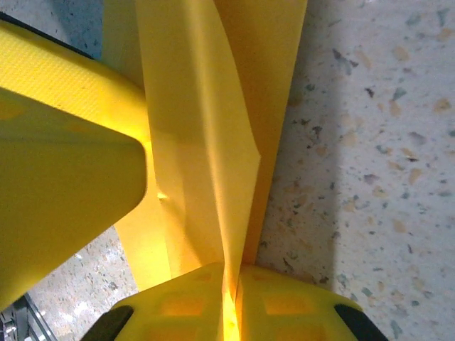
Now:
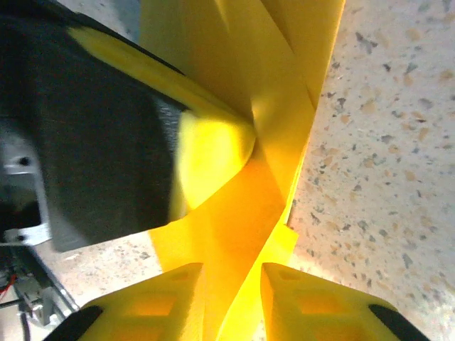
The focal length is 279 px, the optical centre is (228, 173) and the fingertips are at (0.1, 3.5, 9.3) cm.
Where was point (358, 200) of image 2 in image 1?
[337, 250]
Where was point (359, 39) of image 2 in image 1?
[336, 57]
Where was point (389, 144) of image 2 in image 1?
[374, 185]
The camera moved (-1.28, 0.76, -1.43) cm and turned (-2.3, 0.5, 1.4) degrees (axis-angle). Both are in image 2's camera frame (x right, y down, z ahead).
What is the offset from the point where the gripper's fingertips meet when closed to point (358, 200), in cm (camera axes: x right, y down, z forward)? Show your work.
In image 1: (337, 250)
Lens distortion: small
With the camera's turn undone = (337, 250) rotated by (2.3, -0.5, -1.4) degrees = (335, 235)
Parallax in y = 235 - 200 = 35 px
Pixels from centre = 235 - 173 = 62 px
Depth = (focal length × move down - pixels from centre × move ahead) / parallax = (279 × 0.76 - 62 × (-1.43)) / 35 = (212.04 - (-88.66)) / 35 = 300.7 / 35 = 8.6 cm
Right of the camera = (x - centre x) × depth / focal length = (358 - 228) × 8.6 / 279 = 4.0 cm
Down from the camera = (y - centre y) × depth / focal length = (200 - 173) × 8.6 / 279 = 0.8 cm
From the fingertips = (right, down, depth) - fingertips = (4.0, 0.8, 8.6) - (0.1, 3.5, 9.3) = (3.9, -2.7, -0.7) cm
If I closed now, would that point be between the fingertips? no
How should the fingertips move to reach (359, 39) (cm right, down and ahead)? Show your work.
In image 1: (336, 57)
Lens distortion: small
With the camera's turn undone = (336, 57) rotated by (2.3, -0.5, -1.4) degrees = (332, 41)
Parallax in x = 332 - 359 = -27 px
Pixels from centre = 332 - 228 = 104 px
Depth = (focal length × move right - pixels from centre × move ahead) / parallax = (279 × (-1.28) - 104 × (-1.43)) / (-27) = (-357.12 - (-148.72)) / (-27) = -208.4 / (-27) = 7.7 cm
Right of the camera = (x - centre x) × depth / focal length = (359 - 228) × 7.7 / 279 = 3.6 cm
Down from the camera = (y - centre y) × depth / focal length = (39 - 173) × 7.7 / 279 = -3.7 cm
From the fingertips = (right, down, depth) - fingertips = (3.6, -3.7, 7.7) - (0.1, 3.5, 9.3) = (3.5, -7.2, -1.6) cm
If I closed now, would that point be between the fingertips? no
